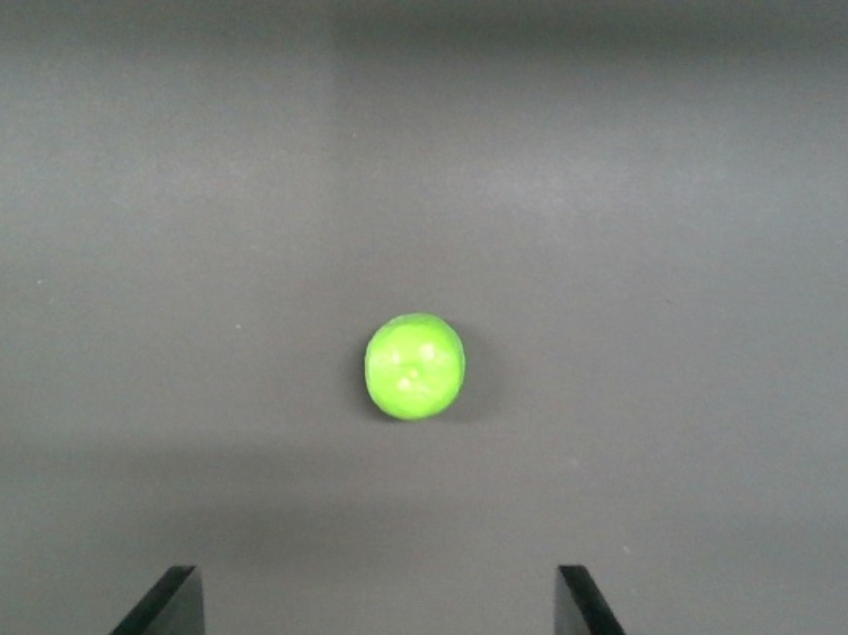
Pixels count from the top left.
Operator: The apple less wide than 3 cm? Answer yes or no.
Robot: No.
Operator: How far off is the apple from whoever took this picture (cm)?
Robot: 41.4
